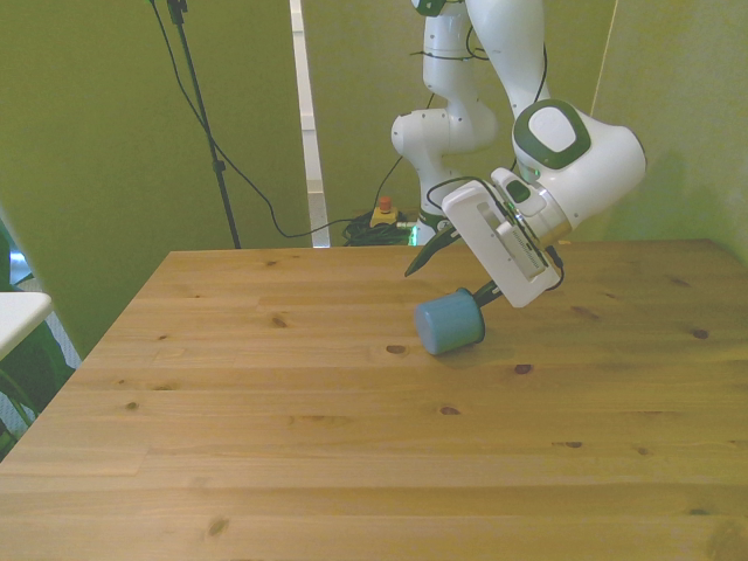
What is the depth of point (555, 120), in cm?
60.8
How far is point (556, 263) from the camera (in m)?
0.668
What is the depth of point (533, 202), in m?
0.605
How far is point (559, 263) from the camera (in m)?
0.666
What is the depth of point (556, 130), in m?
0.603
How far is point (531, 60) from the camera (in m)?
0.729
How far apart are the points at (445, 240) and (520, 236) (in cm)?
10.1
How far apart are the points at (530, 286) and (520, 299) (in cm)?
2.3
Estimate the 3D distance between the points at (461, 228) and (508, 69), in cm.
30.1
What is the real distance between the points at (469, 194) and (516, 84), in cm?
26.8
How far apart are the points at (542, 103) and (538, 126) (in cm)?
3.6
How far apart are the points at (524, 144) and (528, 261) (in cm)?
16.2
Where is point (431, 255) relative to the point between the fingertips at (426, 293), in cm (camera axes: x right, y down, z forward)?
0.5, -5.6, -3.2
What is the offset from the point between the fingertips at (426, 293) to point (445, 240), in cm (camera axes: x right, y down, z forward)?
2.4, -7.7, -4.1
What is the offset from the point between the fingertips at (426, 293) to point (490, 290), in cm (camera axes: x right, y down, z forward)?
9.3, -0.6, -1.6
